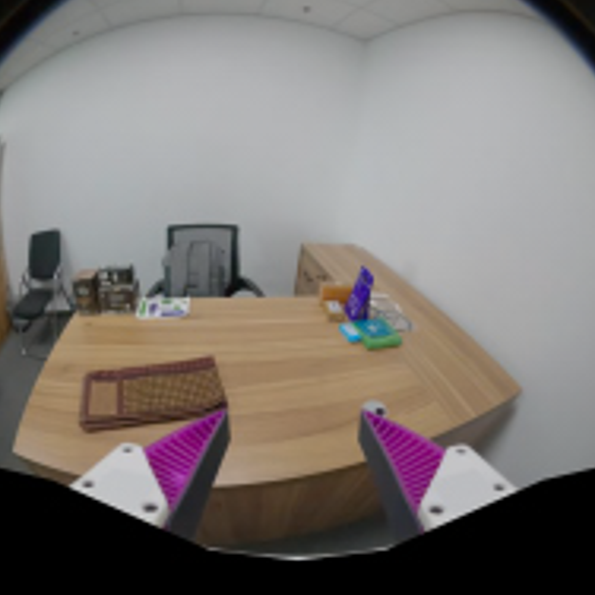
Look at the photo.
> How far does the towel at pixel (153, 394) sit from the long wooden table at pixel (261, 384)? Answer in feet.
I'd say 1 foot.
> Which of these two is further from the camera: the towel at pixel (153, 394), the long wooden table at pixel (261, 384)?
I'd go with the long wooden table.
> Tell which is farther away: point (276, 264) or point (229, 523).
Point (276, 264) is deeper.
